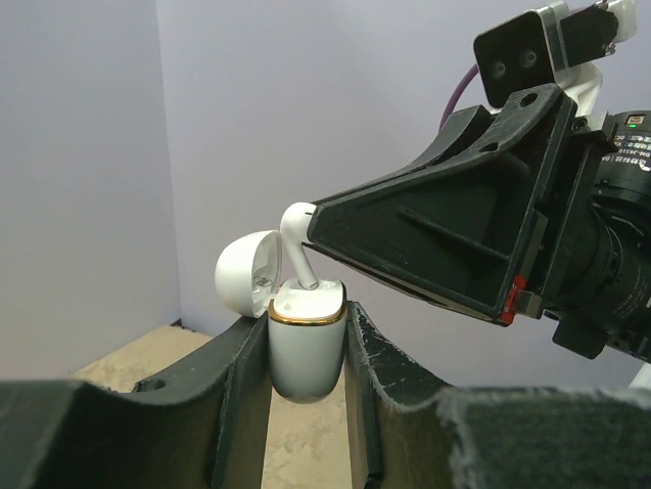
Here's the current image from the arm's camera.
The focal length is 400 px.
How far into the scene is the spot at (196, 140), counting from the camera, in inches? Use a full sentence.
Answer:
From the viewpoint of this photo, the spot at (196, 140) is 31.6 in away.
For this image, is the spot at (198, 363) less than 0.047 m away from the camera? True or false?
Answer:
False
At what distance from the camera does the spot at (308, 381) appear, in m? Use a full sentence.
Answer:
The distance from the camera to the spot at (308, 381) is 0.109 m.
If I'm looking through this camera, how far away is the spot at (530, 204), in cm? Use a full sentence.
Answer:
The spot at (530, 204) appears at a camera distance of 15.7 cm.
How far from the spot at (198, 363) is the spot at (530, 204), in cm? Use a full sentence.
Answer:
The 3D distance between the spot at (530, 204) and the spot at (198, 363) comes to 13.6 cm.
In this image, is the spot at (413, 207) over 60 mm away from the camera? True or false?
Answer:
True
